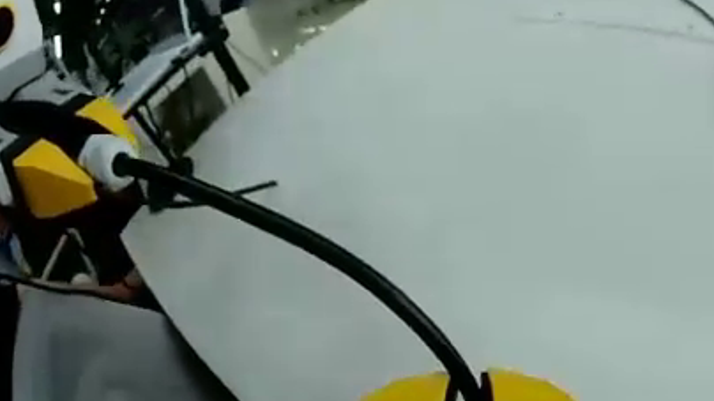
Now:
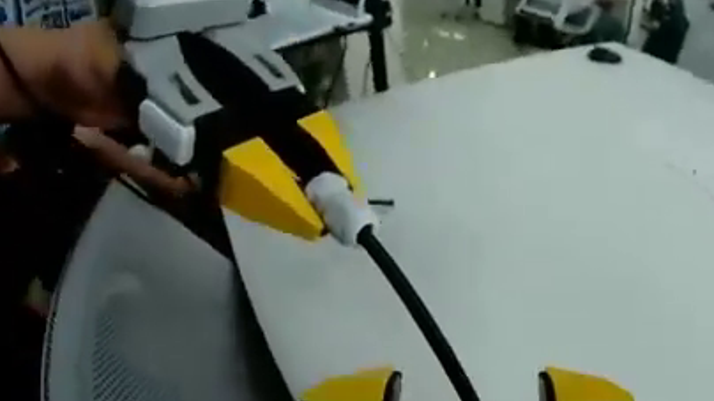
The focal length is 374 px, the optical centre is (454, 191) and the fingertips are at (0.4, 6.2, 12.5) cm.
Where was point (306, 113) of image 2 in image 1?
[85, 105]
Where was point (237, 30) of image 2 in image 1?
[38, 82]
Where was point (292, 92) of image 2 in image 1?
[77, 99]
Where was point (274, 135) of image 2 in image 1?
[55, 131]
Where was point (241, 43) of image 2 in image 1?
[40, 88]
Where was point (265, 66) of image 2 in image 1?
[58, 93]
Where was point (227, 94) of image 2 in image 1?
[24, 126]
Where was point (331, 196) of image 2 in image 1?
[94, 151]
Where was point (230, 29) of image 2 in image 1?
[32, 83]
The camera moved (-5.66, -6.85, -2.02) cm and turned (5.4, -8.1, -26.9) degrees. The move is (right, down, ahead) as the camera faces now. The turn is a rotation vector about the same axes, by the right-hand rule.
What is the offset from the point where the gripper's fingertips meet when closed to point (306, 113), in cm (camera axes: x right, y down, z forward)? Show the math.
Match in image 1: (85, 105)
Lens distortion: too large to triangulate
Depth ≈ 15.7 cm
Right of the camera ≈ -6.7 cm
Down from the camera ≈ -3.5 cm
From the fingertips = (right, down, depth) - fingertips = (-6.7, -3.5, 15.7) - (0.4, 6.2, 12.5) = (-7.1, -9.7, 3.2) cm
Between the fingers? no
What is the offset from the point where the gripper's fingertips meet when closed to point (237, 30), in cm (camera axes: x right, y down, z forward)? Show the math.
Match in image 1: (38, 82)
Lens distortion: too large to triangulate
Depth ≈ 15.8 cm
Right of the camera ≈ -11.3 cm
Down from the camera ≈ -8.4 cm
From the fingertips = (right, down, depth) - fingertips = (-11.3, -8.4, 15.8) - (0.4, 6.2, 12.5) = (-11.7, -14.6, 3.3) cm
Between the fingers? no
